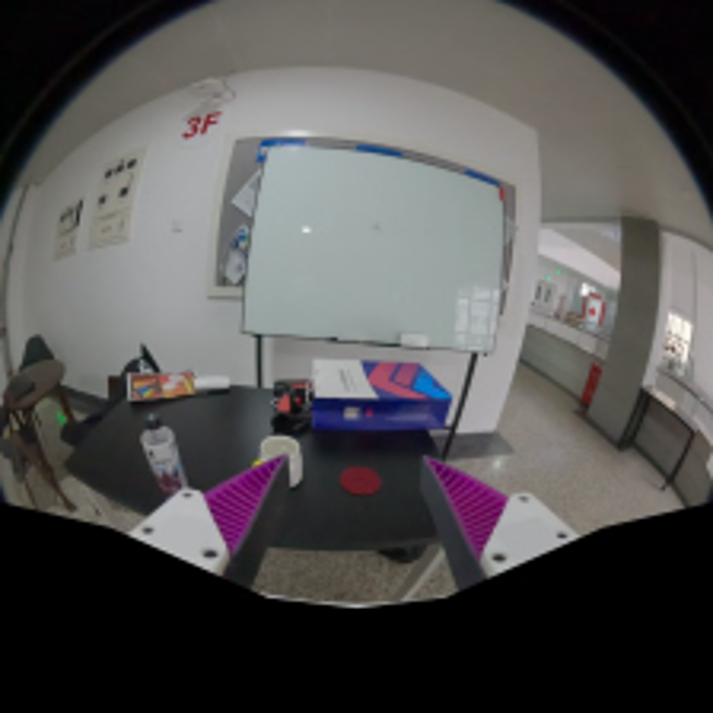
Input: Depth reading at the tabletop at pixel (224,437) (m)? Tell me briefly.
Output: About 0.64 m from the camera.
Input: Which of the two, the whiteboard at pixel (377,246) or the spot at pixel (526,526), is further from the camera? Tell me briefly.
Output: The whiteboard at pixel (377,246) sits farther back.
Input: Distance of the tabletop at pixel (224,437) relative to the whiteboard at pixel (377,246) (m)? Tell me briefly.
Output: It's about 0.94 m.
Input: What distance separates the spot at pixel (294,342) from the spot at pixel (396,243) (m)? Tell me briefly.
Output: I'd say 0.80 m.
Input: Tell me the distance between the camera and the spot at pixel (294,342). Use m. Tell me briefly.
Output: Maybe 1.58 m.
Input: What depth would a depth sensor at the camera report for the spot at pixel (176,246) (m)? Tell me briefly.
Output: Somewhere near 1.34 m.
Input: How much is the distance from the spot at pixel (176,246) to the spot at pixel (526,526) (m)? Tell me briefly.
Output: roughly 1.87 m
